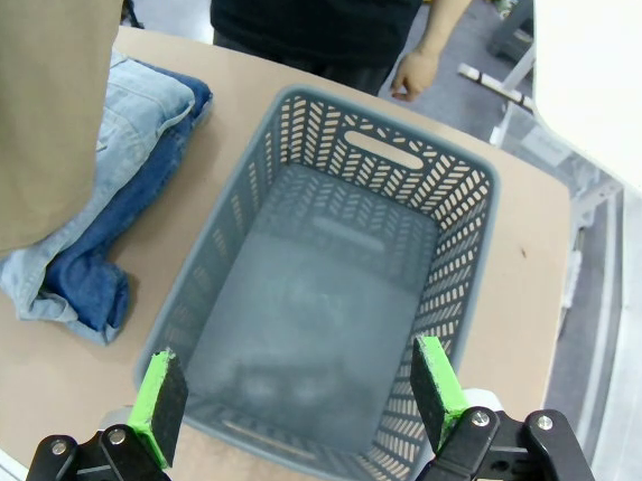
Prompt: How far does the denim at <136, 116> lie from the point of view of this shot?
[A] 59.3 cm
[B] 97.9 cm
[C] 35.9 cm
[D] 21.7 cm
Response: C

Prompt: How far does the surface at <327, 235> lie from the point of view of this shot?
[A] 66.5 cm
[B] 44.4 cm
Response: B

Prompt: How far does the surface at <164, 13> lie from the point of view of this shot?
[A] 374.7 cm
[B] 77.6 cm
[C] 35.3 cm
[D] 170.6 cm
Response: D

